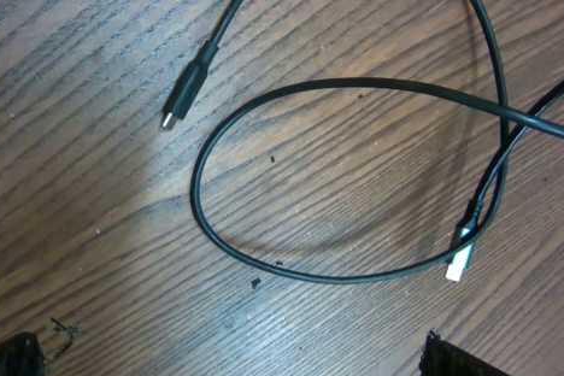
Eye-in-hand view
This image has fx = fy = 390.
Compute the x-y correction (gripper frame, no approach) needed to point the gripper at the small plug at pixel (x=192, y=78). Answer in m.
It's 0.019 meters to the left and 0.051 meters up.
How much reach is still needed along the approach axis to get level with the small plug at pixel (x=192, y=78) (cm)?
11.1 centimeters in the pointing direction.
